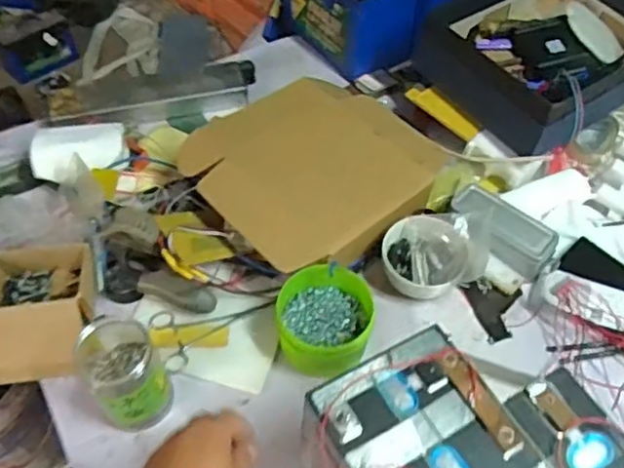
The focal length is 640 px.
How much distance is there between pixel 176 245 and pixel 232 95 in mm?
358

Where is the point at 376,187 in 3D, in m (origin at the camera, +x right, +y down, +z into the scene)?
(0.092, -0.066, 0.907)

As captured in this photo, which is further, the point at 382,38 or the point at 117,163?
the point at 382,38

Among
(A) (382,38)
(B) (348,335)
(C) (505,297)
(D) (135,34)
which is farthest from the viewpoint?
(D) (135,34)

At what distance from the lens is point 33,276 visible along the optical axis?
863 millimetres

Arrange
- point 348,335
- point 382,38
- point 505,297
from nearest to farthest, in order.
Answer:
point 348,335
point 505,297
point 382,38

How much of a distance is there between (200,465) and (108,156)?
554 millimetres

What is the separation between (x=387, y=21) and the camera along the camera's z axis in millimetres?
1078

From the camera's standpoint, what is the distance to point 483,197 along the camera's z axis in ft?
2.861

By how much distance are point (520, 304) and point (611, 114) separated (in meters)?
0.384

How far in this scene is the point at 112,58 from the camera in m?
2.184

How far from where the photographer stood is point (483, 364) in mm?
811

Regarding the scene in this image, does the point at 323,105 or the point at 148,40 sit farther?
the point at 148,40

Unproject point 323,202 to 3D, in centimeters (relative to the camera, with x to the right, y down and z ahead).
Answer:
(1.6, -4.5, 90.1)

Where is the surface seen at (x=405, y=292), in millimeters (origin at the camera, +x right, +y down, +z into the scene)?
(125, 78, 860)

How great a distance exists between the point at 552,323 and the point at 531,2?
0.601 metres

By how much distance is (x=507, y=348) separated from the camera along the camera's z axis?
82.4 cm

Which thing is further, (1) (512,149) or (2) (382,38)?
(2) (382,38)

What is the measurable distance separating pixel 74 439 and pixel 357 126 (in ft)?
1.835

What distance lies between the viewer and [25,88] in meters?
1.901

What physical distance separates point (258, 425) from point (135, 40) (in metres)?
1.807

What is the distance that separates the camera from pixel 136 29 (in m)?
2.246

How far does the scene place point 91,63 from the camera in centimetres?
218.1
